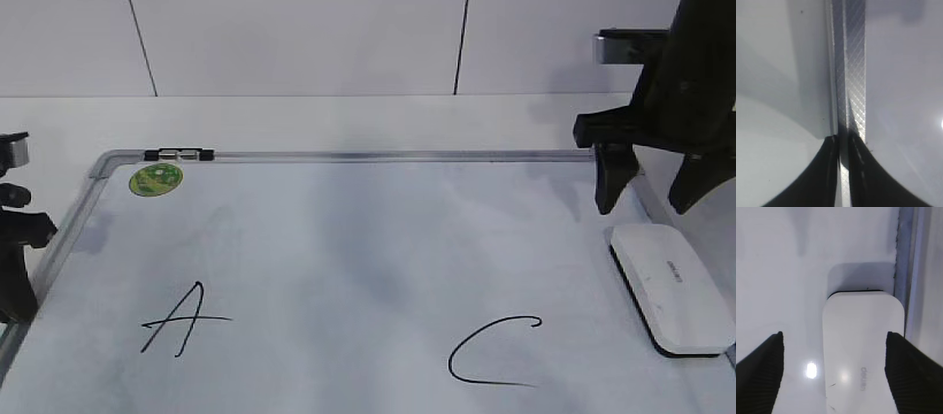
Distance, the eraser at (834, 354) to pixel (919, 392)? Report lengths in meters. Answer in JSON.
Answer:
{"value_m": 0.105}
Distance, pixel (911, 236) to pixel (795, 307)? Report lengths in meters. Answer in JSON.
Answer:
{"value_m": 0.114}
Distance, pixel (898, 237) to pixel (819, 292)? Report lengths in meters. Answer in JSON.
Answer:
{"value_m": 0.078}
